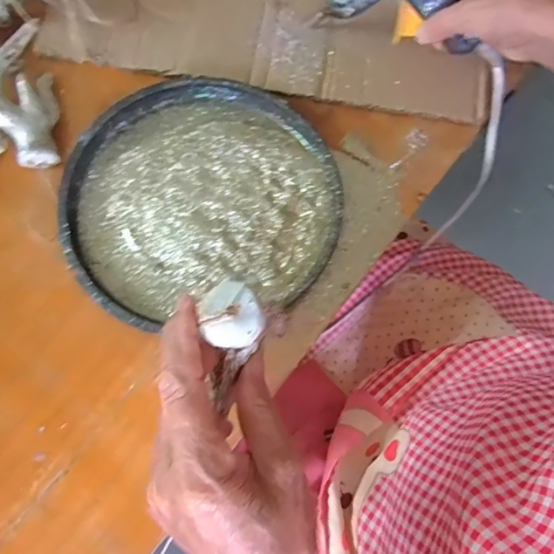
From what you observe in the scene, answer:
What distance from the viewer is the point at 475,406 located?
14.74 inches

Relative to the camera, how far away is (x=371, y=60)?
1.561 ft

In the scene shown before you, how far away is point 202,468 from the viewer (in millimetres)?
205

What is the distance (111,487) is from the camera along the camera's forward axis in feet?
1.239

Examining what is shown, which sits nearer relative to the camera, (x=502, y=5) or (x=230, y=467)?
(x=230, y=467)

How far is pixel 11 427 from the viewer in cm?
38.8

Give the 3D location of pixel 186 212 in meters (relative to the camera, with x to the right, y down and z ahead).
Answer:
(-0.078, -0.055, 0.430)

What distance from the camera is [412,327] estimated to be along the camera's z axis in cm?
52.4

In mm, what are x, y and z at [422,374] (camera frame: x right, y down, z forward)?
(136, 91, 467)

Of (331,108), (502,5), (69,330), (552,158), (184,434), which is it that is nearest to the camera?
(184,434)

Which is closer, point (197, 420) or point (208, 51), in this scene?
point (197, 420)

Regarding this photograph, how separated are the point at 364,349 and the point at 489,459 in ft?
0.840

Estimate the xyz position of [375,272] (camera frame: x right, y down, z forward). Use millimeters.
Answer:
(109, -5, 556)

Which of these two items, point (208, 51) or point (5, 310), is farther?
point (208, 51)

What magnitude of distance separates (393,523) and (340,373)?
225 millimetres

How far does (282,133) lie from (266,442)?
1.008ft

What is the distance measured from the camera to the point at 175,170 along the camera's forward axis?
1.436 ft

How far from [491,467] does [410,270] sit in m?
0.284

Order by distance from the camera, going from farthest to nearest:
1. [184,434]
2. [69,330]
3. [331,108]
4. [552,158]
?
[552,158], [331,108], [69,330], [184,434]

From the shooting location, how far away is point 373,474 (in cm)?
40.4

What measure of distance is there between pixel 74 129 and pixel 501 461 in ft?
1.408

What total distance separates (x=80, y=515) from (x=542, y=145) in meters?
1.114

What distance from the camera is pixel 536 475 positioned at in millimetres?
279
